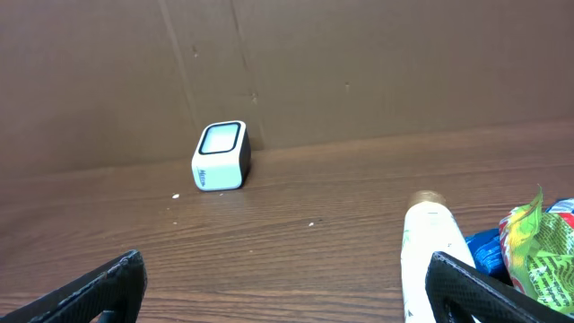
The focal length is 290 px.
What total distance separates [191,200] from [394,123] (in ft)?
1.369

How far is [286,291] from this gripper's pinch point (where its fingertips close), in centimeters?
23.3

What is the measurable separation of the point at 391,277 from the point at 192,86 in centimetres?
52.5

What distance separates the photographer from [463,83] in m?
0.533

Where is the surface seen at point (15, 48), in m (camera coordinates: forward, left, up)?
(0.649, 0.603, 0.250)

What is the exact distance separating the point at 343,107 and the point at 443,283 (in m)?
0.528

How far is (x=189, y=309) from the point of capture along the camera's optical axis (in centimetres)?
30.6

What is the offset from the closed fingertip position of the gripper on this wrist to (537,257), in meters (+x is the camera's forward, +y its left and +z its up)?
(0.121, -0.190, -0.038)

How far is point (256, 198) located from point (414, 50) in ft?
1.270

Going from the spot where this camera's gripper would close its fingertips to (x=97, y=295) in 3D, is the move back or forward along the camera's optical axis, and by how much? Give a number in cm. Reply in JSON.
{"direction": "back", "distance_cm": 2.3}

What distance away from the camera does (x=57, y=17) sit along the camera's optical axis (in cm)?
60.1

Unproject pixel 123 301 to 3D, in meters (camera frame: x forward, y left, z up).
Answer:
(0.083, 0.047, -0.041)

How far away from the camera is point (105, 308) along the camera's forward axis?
0.251ft

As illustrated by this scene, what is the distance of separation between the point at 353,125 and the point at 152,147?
0.475 meters

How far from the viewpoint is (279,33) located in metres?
0.548

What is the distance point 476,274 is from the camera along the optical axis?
74 mm

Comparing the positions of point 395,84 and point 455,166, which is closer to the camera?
point 455,166

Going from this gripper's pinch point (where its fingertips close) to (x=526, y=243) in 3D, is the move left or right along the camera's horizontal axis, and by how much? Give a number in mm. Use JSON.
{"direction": "right", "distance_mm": 187}

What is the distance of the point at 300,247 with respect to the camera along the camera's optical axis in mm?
360

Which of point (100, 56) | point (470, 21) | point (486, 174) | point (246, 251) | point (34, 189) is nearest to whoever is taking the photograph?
point (246, 251)

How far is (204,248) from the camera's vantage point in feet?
1.283

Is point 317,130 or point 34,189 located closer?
point 317,130

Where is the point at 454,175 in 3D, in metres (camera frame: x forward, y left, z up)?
(0.435, -0.256, -0.023)

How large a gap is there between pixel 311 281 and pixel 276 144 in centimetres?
37.6

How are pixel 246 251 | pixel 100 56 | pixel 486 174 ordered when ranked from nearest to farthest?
pixel 246 251 < pixel 486 174 < pixel 100 56

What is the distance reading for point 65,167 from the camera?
2.527 ft

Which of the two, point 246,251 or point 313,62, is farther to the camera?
point 313,62
